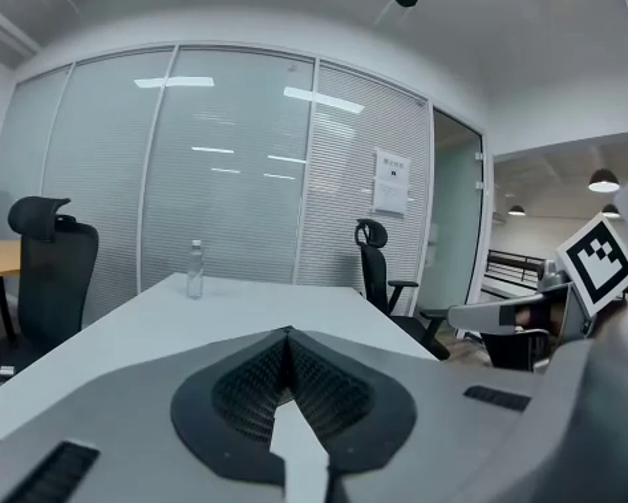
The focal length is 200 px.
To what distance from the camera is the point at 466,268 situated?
6.687 feet

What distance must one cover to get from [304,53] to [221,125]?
87.8cm

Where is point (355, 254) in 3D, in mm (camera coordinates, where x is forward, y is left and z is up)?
(1480, -303, -21)

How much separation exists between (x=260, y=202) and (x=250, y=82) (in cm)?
88.2

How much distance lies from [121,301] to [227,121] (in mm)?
1511

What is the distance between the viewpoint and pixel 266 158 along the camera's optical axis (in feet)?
3.93

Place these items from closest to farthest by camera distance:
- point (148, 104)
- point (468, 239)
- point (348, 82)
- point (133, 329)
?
point (133, 329) → point (148, 104) → point (348, 82) → point (468, 239)

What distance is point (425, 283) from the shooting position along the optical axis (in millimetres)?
2287

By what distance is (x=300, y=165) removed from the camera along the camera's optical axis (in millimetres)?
1268

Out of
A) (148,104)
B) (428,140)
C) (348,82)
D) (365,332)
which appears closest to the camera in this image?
(365,332)

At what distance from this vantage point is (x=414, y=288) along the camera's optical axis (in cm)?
169.1

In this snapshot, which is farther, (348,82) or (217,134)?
(348,82)

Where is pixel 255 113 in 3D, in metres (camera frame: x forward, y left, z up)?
(1.128, 0.371, 0.932)

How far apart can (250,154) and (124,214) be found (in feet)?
3.18

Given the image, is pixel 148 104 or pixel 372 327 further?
pixel 148 104

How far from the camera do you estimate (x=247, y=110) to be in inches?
43.69

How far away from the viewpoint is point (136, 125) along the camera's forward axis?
2.933ft

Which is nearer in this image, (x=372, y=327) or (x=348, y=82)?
(x=372, y=327)

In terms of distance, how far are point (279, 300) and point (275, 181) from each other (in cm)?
79.0

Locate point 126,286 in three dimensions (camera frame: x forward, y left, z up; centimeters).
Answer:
(105.0, 130.2, -27.5)

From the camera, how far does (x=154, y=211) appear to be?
3.427 feet

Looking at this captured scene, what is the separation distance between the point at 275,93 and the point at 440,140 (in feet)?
5.83

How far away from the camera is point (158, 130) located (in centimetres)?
95.8
